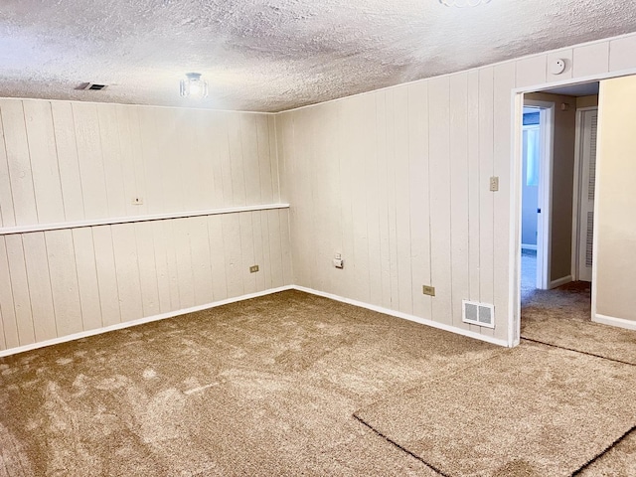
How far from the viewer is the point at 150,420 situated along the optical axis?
2.81 m

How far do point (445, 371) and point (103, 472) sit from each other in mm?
2216

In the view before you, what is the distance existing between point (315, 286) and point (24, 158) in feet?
10.7

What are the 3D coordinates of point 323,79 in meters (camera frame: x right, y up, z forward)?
(0.04, 1.30, 3.83)

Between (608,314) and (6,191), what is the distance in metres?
5.43

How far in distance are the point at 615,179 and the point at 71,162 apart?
16.4ft

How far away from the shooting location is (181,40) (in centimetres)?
252

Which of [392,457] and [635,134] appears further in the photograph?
[635,134]

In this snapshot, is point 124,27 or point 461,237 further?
point 461,237

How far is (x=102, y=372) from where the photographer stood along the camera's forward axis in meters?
3.58

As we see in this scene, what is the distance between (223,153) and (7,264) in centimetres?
237

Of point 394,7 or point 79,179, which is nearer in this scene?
point 394,7

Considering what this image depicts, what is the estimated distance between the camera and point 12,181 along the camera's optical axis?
4066mm

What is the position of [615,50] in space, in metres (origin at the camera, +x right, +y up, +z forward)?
(1.87, 1.18, 2.93)

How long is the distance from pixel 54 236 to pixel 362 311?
302cm

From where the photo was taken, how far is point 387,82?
4.13m

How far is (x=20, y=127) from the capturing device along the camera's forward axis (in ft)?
13.4

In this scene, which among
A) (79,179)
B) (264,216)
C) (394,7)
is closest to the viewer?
(394,7)

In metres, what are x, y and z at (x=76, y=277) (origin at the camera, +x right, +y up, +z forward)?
(-2.28, -0.37, 4.39)

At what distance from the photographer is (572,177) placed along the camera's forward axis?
559 centimetres

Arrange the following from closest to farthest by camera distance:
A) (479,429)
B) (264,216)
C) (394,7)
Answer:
(394,7)
(479,429)
(264,216)

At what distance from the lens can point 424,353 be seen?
12.0ft

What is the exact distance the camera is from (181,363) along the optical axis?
369 centimetres
